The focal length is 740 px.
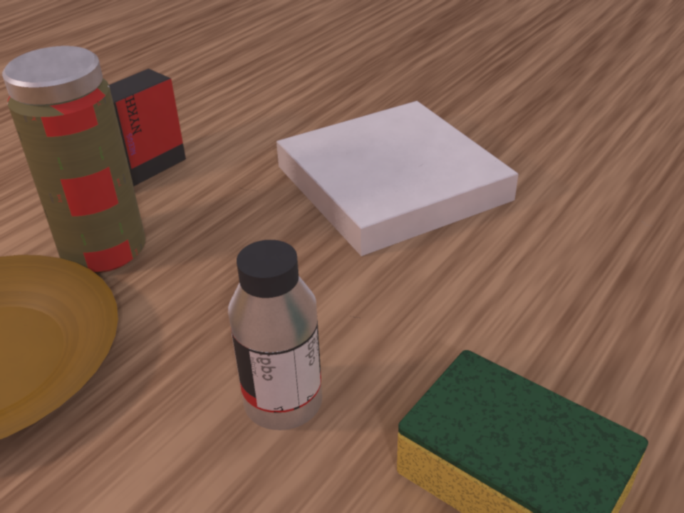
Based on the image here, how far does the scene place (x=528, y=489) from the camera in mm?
332

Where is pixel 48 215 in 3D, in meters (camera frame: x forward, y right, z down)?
(0.494, -0.197, -0.027)

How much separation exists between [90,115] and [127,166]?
0.056m

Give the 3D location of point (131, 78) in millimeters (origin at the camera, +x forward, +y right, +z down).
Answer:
(591, -169, -143)

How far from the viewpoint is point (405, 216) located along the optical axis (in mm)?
528

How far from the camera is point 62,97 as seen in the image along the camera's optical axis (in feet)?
1.429

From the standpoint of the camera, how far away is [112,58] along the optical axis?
0.810 meters

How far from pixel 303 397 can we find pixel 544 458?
5.09 inches

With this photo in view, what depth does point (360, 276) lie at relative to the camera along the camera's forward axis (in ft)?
1.679

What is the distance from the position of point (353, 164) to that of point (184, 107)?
0.225 metres

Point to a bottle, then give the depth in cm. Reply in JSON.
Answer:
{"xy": [275, 337], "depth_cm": 36.5}

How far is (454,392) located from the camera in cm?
37.7

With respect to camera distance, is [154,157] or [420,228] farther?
[154,157]

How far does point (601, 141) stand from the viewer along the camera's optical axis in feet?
2.119

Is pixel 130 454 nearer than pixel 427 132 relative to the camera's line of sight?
Yes

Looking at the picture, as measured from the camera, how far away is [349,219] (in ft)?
1.723

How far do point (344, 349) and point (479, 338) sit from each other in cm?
8.5

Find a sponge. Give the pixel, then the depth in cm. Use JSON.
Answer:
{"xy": [514, 445], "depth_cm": 35.1}

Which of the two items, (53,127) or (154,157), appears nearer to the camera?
(53,127)
